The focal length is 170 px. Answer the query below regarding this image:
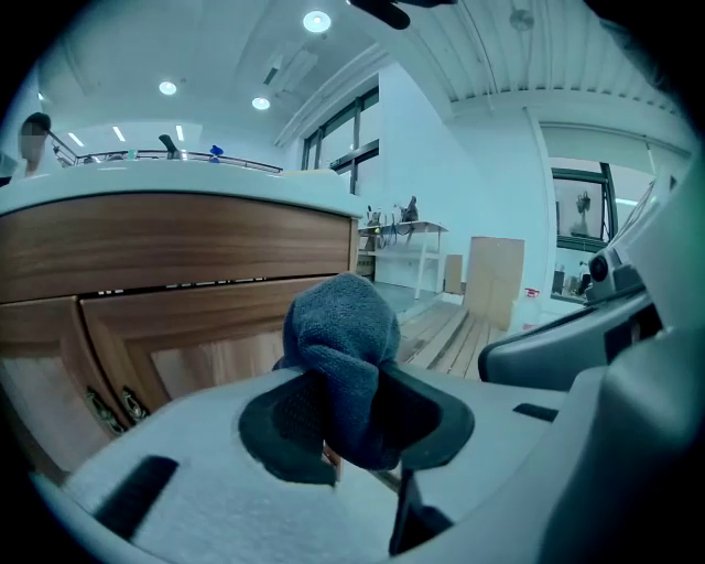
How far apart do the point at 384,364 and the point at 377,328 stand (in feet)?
0.08

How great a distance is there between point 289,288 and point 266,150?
22.504ft

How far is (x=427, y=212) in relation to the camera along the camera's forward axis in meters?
2.10

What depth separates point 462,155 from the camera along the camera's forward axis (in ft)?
5.32

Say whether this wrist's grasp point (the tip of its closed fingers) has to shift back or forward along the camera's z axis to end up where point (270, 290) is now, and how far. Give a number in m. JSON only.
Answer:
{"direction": "forward", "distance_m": 0.040}

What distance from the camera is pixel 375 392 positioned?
0.09 meters

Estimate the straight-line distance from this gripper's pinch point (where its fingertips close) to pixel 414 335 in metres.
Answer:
1.05

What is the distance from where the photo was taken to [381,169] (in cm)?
255.1

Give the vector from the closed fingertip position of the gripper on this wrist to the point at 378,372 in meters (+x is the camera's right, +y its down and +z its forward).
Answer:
(0.007, 0.000, -0.022)

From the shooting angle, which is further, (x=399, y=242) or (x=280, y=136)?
(x=280, y=136)

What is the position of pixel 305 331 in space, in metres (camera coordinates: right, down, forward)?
(-0.025, 0.028, 0.087)

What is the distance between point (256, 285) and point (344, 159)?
4336 millimetres

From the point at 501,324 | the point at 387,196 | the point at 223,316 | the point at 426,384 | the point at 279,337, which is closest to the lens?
the point at 426,384

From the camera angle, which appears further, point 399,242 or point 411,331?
point 399,242

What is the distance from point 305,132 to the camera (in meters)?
4.20

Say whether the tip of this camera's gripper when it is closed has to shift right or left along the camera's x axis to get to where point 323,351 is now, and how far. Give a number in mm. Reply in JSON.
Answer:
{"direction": "left", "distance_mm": 23}

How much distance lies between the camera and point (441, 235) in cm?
179.2

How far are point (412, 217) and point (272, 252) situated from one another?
1.63 m

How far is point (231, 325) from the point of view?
0.13 metres

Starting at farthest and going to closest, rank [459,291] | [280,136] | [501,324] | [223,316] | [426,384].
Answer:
[280,136] → [459,291] → [501,324] → [223,316] → [426,384]

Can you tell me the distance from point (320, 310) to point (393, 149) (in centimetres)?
321.1

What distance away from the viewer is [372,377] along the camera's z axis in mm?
84

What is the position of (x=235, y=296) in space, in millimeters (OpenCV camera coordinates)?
(-102, 15, 128)

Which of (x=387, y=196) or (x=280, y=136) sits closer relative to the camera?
(x=387, y=196)

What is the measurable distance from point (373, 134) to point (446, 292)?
3367 mm

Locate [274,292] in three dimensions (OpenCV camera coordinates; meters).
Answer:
(-0.075, 0.013, 0.153)

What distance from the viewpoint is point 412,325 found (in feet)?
3.86
